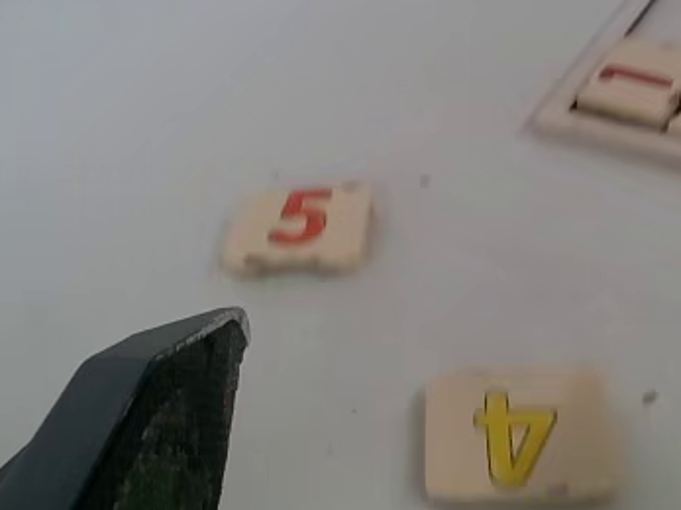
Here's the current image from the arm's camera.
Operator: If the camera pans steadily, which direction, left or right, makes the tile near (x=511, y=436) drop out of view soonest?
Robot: left
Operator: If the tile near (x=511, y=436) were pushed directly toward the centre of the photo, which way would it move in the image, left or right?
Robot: left
